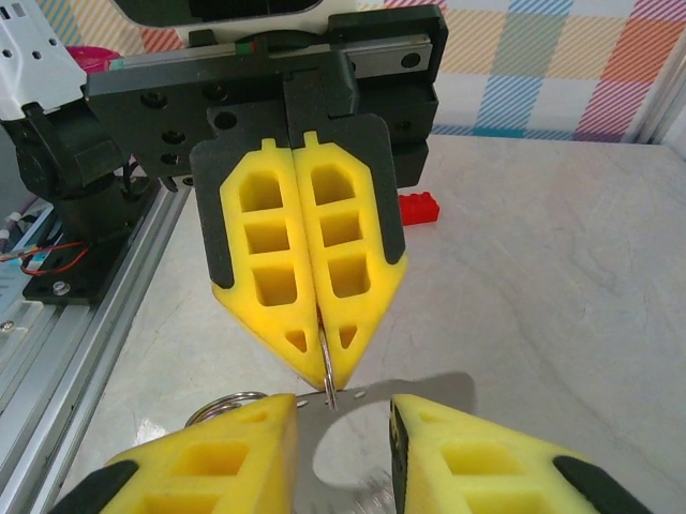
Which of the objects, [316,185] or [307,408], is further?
[307,408]

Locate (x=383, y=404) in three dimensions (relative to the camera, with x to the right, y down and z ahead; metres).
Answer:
(0.035, 0.114, 0.327)

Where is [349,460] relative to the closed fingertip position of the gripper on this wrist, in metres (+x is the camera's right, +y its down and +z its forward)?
(0.007, 0.108, 0.202)

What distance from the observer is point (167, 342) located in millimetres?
357

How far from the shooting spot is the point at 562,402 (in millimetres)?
335

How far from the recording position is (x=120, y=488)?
57mm

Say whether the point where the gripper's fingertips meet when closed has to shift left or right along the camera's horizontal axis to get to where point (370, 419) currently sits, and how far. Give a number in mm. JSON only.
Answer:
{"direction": "right", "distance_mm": 23}

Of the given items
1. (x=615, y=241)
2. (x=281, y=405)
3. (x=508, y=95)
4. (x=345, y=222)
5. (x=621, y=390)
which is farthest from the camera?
(x=508, y=95)

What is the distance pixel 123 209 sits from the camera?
1.404 ft

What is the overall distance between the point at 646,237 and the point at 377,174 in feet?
1.714

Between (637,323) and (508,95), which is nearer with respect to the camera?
(637,323)

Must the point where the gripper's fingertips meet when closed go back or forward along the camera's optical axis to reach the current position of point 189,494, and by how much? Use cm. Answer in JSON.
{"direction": "back", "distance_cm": 3.5}

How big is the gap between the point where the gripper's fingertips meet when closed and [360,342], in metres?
0.020

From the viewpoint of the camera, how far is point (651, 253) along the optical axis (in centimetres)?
47.2

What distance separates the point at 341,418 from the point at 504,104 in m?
0.583

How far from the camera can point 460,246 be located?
1.525 ft

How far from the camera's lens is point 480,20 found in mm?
592

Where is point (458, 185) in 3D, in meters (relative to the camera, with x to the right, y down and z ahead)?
(0.158, -0.095, 0.552)

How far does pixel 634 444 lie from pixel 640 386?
0.058 m

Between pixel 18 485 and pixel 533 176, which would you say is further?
pixel 533 176

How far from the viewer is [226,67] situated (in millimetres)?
115

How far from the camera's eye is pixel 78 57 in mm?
499

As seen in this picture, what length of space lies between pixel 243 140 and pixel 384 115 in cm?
5.4

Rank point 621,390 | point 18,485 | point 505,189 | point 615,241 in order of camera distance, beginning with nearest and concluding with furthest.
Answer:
point 18,485, point 621,390, point 615,241, point 505,189

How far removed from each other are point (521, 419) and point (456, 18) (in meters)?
0.534

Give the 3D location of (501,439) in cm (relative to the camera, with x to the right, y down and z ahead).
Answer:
(2.7, 3.0, 6.9)

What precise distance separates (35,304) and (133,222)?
0.388 ft
